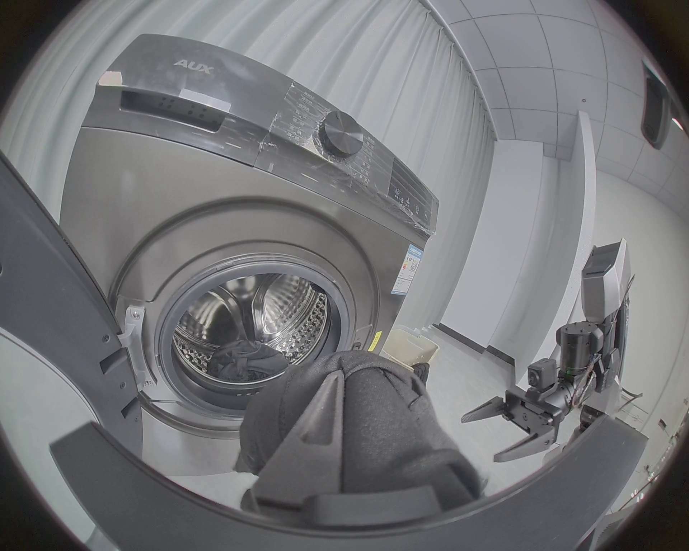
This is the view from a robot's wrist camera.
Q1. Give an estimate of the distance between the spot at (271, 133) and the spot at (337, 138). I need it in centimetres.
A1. 7.7

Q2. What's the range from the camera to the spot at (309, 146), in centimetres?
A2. 18.4

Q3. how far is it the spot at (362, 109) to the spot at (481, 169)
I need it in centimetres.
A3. 188.7

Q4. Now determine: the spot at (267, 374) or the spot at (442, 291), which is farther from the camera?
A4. spot at (442, 291)

